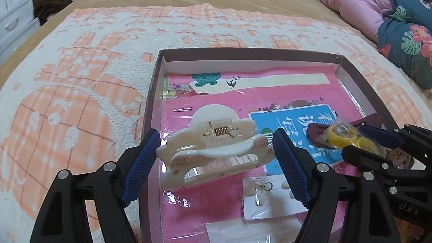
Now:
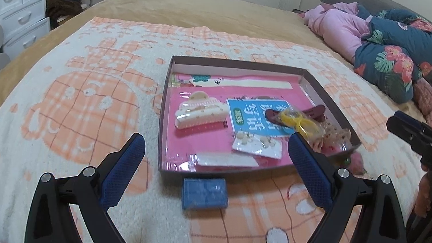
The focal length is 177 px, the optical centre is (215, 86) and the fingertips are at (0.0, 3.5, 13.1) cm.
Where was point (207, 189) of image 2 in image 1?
out of view
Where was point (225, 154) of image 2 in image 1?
[257, 232]
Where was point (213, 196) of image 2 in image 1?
out of view
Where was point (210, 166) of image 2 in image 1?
out of view
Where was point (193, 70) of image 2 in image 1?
[194, 68]
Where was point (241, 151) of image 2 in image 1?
[281, 216]
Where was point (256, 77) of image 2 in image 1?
[283, 70]
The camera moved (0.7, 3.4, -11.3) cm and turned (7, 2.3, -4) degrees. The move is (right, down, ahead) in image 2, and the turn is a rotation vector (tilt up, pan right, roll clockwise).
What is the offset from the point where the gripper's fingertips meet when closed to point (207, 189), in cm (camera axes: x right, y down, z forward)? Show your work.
Same point in image 1: out of view, so can't triangulate
Depth ≈ 14.6 cm
Right of the camera ≈ -0.7 cm
Down from the camera ≈ 9.7 cm
From the fingertips = (right, down, depth) - fingertips = (-0.7, 9.7, 14.6) - (0.0, 3.5, 13.1) = (-0.7, 6.2, 1.5) cm
Between the fingers? no
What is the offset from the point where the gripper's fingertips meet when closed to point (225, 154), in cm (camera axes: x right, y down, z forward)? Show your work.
Same point in image 1: (257, 232)
Lens distortion: too large to triangulate
Depth ≈ 20.1 cm
Right of the camera ≈ 1.2 cm
Down from the camera ≈ 8.1 cm
From the fingertips = (right, down, depth) - fingertips = (1.2, 8.1, 20.1) - (0.0, 3.5, 13.1) = (1.2, 4.6, 7.0) cm
Between the fingers? no
